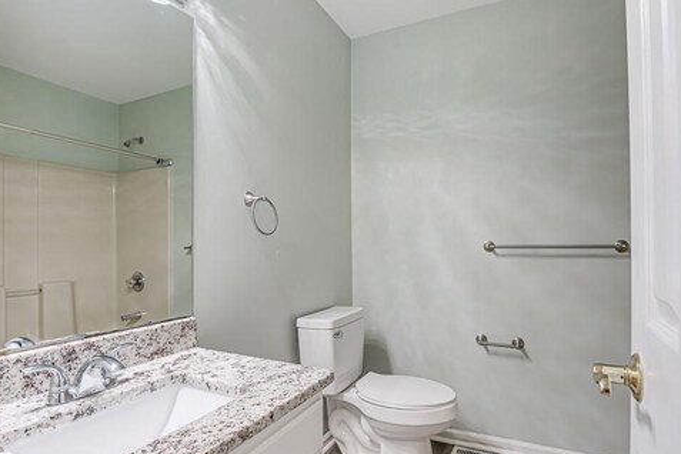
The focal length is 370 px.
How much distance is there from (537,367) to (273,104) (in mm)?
1876

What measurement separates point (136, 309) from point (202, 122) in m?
0.68

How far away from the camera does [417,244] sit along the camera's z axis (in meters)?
2.17

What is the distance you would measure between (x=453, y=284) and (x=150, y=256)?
1.54 m

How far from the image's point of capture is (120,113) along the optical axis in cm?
117

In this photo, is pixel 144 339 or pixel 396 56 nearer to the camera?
pixel 144 339

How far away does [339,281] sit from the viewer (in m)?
2.19

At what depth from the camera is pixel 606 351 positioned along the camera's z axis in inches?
66.8

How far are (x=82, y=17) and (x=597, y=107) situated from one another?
6.96 ft

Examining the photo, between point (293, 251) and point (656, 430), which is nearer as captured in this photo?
point (656, 430)

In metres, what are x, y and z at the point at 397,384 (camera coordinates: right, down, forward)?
(0.29, 0.79, 1.76)

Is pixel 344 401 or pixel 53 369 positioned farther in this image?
pixel 344 401

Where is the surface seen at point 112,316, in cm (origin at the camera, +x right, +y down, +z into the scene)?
(-67, 27, 110)

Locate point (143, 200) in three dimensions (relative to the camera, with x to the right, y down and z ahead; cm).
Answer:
(-63, -8, 122)

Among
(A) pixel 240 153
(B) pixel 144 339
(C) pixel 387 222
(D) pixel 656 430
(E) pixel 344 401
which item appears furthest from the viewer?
(C) pixel 387 222

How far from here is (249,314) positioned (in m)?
1.51

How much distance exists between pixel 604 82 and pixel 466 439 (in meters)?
2.02

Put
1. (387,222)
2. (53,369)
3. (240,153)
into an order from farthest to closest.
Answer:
(387,222) → (240,153) → (53,369)

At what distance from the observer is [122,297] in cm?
114

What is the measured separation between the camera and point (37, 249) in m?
0.95

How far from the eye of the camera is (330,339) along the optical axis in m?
1.71

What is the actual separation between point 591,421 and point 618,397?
0.18 metres

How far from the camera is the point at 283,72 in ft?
5.98
